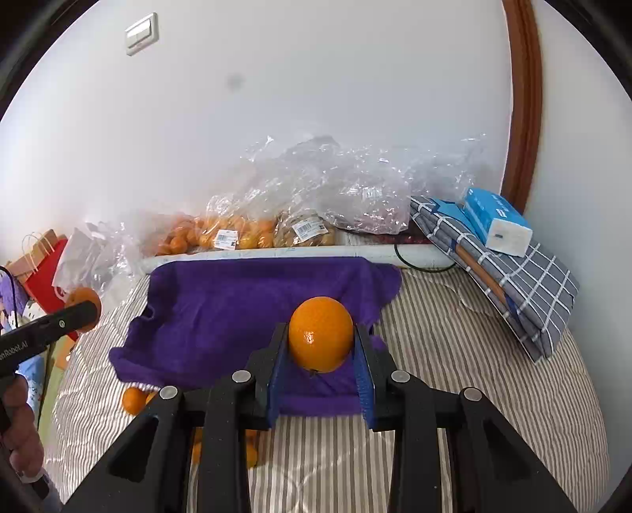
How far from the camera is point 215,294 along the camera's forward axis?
0.355 metres

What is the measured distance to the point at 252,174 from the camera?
443 millimetres

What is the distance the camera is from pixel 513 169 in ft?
1.303

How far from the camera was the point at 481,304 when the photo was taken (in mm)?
299

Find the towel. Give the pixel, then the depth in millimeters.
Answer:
(236, 303), 338 millimeters

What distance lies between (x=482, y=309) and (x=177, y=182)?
2.075ft

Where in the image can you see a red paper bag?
[44,272]

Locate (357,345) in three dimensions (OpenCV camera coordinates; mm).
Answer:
(16, 33, 101)

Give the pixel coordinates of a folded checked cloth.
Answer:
(513, 268)

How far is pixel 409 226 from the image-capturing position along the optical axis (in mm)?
383

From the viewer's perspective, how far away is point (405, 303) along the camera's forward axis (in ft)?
1.051

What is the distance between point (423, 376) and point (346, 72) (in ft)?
1.603

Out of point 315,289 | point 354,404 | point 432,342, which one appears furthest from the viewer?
point 315,289

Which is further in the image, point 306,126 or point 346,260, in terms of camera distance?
point 306,126

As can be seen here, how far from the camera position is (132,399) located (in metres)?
0.198

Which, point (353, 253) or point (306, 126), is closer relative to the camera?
point (353, 253)

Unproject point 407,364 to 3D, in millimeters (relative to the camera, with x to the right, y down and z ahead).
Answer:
(100, 109, 252)

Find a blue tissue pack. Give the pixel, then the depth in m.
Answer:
(498, 220), 0.294 m

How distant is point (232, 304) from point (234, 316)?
23 millimetres

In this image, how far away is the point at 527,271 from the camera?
291mm

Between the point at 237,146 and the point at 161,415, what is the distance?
1.575ft
